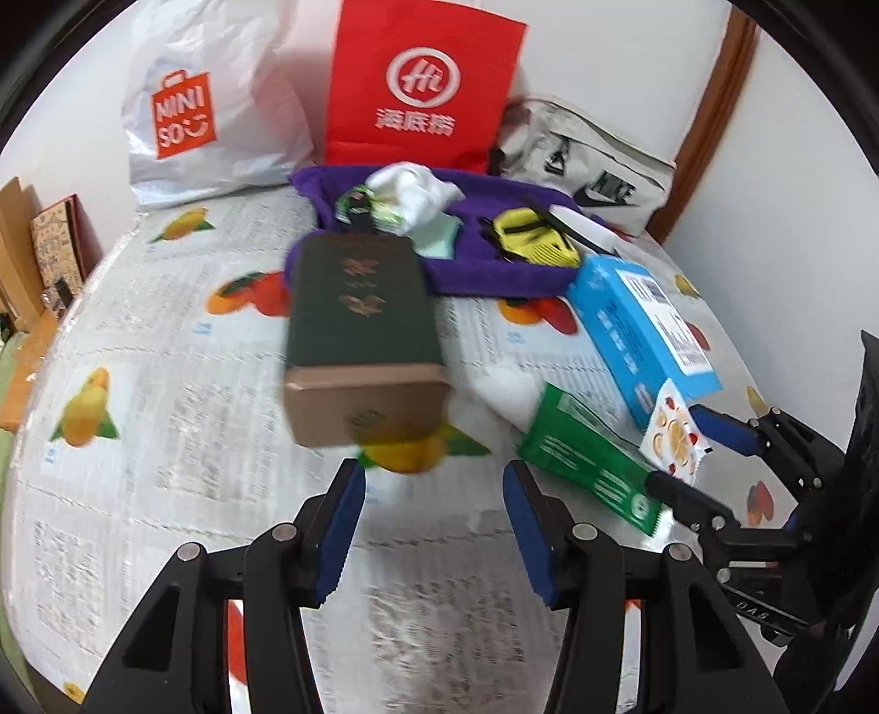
Prompt: Is the dark green box's width under 5in?
Response: Yes.

Prompt: quick check: the dark green box or the purple cloth at (493, 264) closer to cam?
Response: dark green box

Prompt: Which one's further back, the white cloth at (415, 190) or the grey Nike bag?
Response: grey Nike bag

